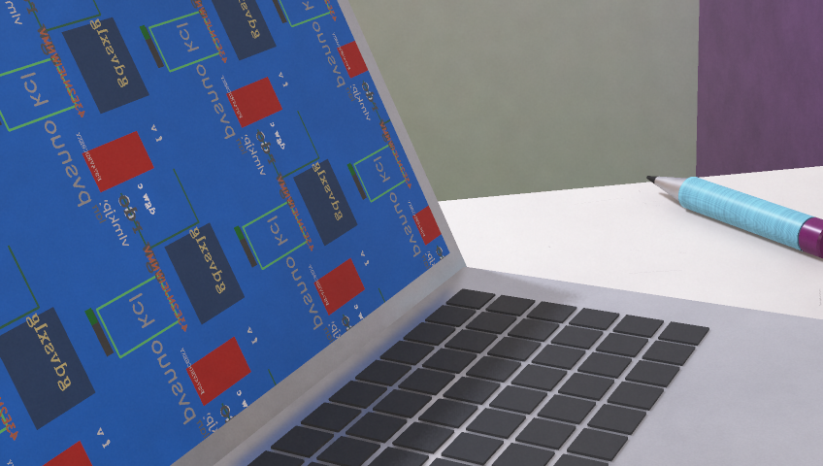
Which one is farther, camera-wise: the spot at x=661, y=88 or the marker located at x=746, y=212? spot at x=661, y=88
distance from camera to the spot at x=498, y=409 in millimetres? 468
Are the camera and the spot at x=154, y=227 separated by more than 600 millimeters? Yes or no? no
